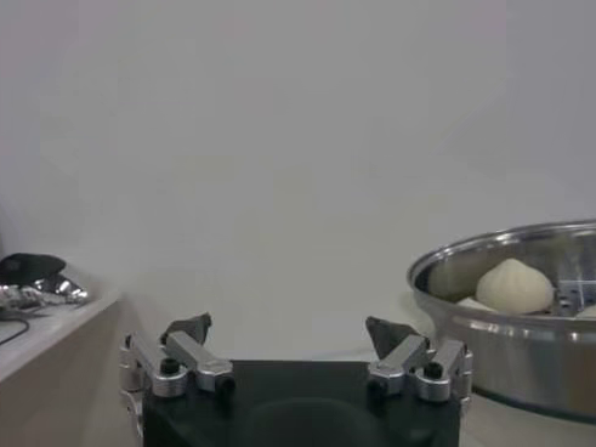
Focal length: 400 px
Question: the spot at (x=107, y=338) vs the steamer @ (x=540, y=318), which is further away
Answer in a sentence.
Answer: As for the spot at (x=107, y=338) and the steamer @ (x=540, y=318), the farther away is the spot at (x=107, y=338).

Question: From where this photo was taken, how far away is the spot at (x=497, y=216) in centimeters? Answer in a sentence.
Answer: The range from the camera to the spot at (x=497, y=216) is 70.9 centimetres.

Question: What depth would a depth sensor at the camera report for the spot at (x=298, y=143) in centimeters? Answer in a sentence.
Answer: From where the picture was taken, the spot at (x=298, y=143) is about 71.0 centimetres away.

